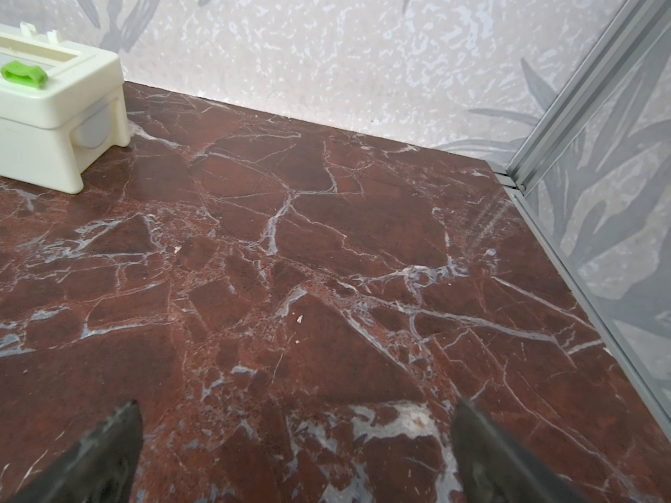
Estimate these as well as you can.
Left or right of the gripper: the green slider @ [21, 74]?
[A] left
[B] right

[A] left

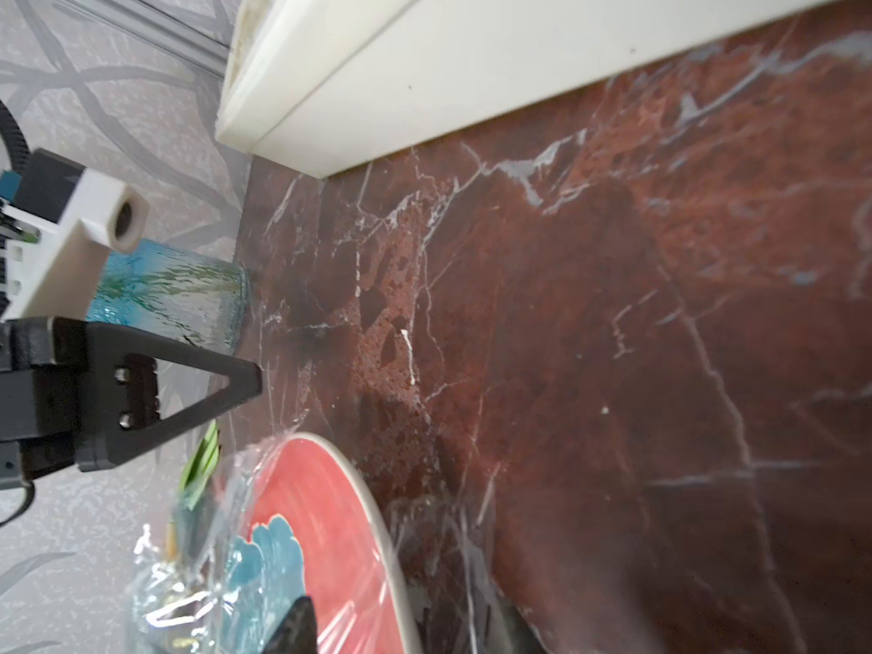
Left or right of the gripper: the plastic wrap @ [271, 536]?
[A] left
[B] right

[A] left

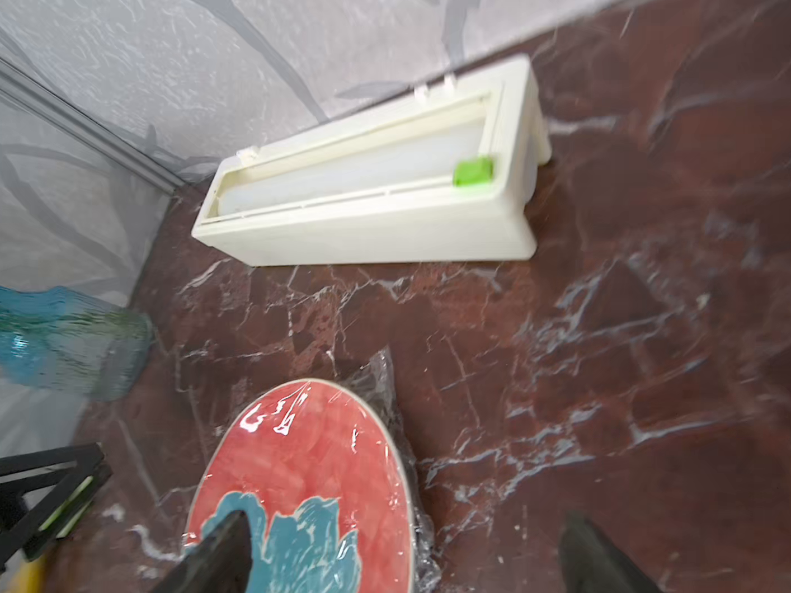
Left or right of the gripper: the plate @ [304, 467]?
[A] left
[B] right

[A] left

